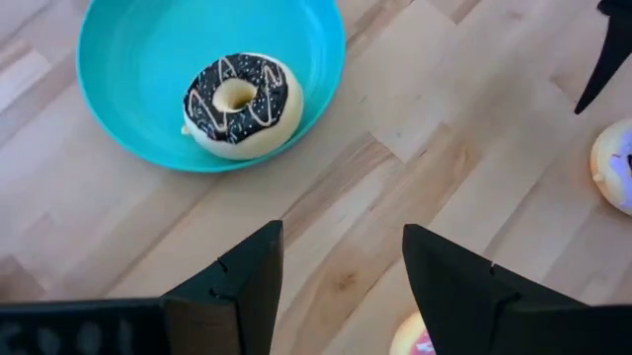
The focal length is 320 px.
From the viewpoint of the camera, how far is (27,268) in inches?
8.99

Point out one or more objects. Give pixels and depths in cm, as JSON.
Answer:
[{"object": "dark chocolate donut", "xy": [237, 99], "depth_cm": 22.6}]

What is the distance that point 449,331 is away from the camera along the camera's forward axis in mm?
79

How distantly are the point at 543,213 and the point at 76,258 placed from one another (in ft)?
1.20

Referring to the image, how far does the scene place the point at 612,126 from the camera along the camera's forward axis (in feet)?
0.83

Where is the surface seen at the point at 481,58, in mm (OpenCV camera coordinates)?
(139, -106, 272)

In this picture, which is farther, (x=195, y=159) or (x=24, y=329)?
(x=195, y=159)

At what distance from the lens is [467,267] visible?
7.4cm

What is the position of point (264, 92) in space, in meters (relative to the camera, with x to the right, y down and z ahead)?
(-0.038, -0.062, 0.219)

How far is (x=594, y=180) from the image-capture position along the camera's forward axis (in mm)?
262

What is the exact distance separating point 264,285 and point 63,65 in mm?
276

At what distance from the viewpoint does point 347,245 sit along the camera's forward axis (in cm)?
24.7

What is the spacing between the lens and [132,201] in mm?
239

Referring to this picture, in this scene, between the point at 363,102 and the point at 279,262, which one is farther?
the point at 363,102

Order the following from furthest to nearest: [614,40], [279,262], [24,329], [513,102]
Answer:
[513,102] > [614,40] > [279,262] > [24,329]

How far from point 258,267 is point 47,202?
0.814 feet

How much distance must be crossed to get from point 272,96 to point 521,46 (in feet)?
0.74

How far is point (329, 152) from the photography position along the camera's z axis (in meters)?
0.25
